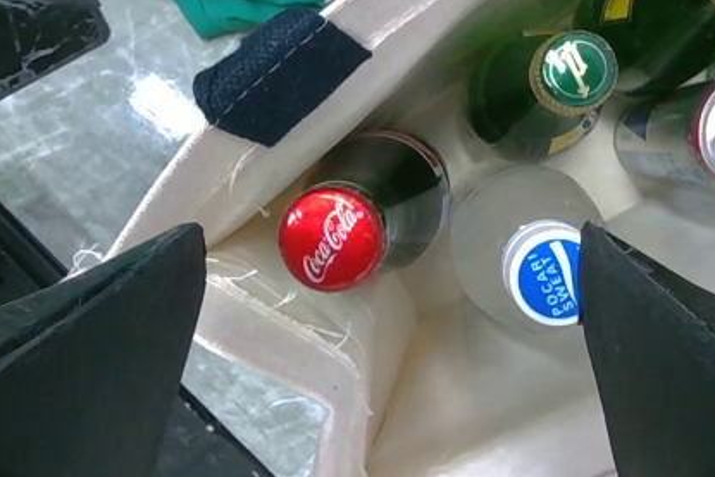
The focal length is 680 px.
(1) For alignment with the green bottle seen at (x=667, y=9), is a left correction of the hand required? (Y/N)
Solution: N
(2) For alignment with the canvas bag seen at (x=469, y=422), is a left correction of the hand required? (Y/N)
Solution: N
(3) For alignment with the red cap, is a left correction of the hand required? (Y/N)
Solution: Y
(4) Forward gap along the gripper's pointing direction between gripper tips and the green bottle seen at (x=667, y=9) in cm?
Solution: 13.9 cm
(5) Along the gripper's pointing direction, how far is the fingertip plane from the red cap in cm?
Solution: 1.2 cm
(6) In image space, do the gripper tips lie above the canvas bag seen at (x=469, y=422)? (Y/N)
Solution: Y
